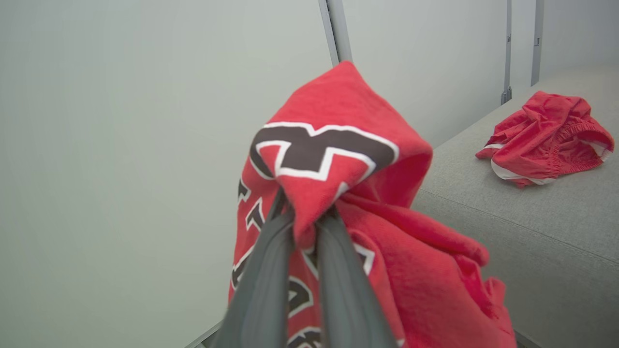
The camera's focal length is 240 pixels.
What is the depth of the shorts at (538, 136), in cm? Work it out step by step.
Real size ≈ 14.8 cm
Edges: (517, 111), (569, 174)
Size in pixels = √((569 − 517)² + (174 − 111)²) = 82 px
Distance from the camera = focal length × real size ÷ size in pixels = 240 × 14.8 ÷ 82 = 43.3 cm
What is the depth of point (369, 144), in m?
0.091
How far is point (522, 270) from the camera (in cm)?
37.1
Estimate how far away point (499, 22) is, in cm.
112.1
